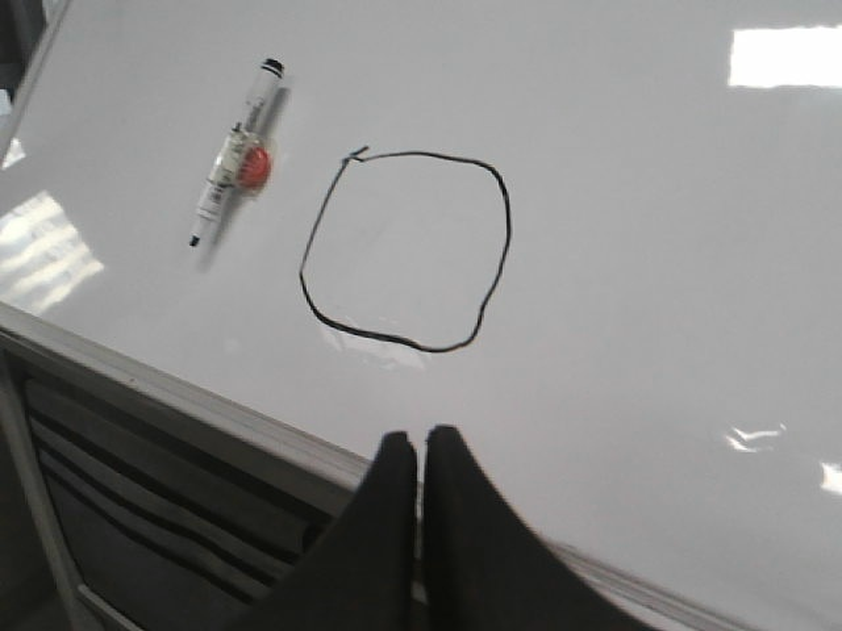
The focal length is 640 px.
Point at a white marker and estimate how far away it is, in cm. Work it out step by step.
Location: (267, 82)
Endpoints: (192, 246), (276, 60)
Size in pixels = sqrt((276 - 192)**2 + (246 - 60)**2) = 204 px
Physical size ~ 13.9 cm
Distance = focal length * physical size / size in pixels = 640 * 13.9 / 204 = 43.6 cm
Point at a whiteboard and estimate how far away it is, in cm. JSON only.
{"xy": [641, 393], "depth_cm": 30.2}
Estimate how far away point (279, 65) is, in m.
0.44
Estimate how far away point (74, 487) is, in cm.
67.4
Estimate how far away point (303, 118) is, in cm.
44.3
